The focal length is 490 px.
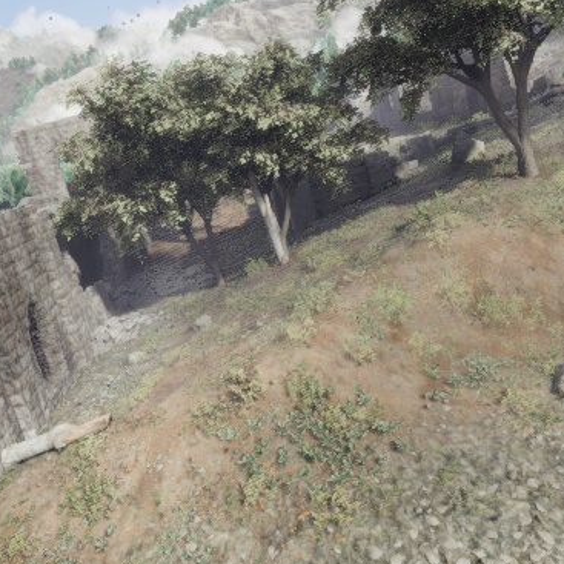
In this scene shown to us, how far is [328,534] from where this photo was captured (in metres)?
9.23

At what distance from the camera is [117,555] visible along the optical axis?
9472 mm

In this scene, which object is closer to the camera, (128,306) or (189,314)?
(189,314)

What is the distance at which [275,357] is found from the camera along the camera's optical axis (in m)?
12.5

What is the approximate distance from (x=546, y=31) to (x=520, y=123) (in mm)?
3041

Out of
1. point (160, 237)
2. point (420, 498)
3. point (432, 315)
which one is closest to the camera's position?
point (420, 498)

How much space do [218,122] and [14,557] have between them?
14.3m

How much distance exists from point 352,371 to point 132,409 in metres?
5.63

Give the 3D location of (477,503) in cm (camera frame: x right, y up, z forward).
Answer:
(359, -409, 951)

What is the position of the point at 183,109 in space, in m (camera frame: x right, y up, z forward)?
(-3.51, 6.09, 16.97)

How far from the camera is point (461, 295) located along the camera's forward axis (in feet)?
47.1

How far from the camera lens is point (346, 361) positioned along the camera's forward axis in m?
12.4

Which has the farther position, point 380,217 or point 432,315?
point 380,217

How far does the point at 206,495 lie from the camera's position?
33.0ft

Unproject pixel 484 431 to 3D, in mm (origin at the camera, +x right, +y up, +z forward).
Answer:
(4348, -3204, 11035)

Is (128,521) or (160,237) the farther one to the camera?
(160,237)

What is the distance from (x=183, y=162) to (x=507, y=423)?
543 inches

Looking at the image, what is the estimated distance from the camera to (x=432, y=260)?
15.0m

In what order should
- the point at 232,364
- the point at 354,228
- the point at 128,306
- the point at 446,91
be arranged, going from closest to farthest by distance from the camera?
the point at 232,364 → the point at 354,228 → the point at 128,306 → the point at 446,91

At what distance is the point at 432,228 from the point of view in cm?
1616

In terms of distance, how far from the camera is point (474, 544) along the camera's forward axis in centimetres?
886

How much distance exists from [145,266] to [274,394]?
2259cm

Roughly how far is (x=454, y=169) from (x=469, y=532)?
59.6ft
